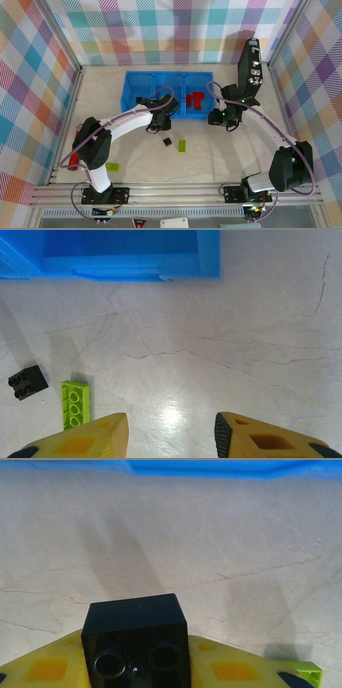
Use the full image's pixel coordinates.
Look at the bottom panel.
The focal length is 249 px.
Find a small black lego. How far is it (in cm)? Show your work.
Location: (134, 644)
Opposite edges: (85, 658), (189, 648)
Size in pixels = sqrt((189 - 85)**2 + (658 - 648)**2) = 104 px
True size ~ 3.1 cm
Depth = focal length * true size / size in pixels = 249 * 3.1 / 104 = 7.4 cm
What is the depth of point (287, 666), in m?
0.064
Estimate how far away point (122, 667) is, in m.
0.071
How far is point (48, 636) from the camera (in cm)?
16.0
